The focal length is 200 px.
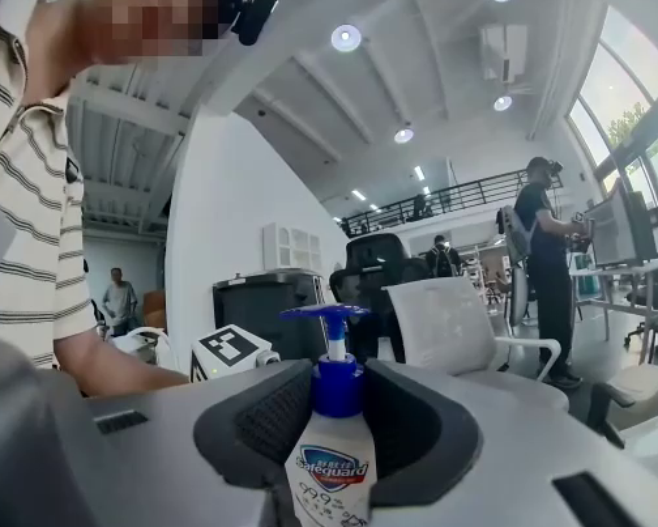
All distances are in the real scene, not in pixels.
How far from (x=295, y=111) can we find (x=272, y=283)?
5.472 m

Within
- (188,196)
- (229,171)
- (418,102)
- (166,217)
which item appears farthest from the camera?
(418,102)

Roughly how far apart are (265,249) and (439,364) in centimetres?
232.6

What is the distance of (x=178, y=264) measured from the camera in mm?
941

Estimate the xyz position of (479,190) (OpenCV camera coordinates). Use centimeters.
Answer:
(407.4, -200.2, 434.1)

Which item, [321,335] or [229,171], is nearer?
[321,335]

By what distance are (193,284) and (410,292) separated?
3.722 ft

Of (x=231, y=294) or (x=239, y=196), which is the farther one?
(x=239, y=196)

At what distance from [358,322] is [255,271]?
171.8 cm

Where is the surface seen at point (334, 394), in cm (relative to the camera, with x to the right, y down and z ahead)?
(0.2, 6.6, 8.9)

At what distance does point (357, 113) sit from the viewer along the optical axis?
15.097ft

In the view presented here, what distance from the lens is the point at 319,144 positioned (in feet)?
17.421

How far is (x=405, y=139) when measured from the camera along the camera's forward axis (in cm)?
444.3

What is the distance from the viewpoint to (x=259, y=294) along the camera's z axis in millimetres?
1009

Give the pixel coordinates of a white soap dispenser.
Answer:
(333, 471)

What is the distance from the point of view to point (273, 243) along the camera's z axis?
2.466m

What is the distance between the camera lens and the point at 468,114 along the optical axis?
400.1 cm

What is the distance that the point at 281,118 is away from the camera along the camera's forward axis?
4.584 m
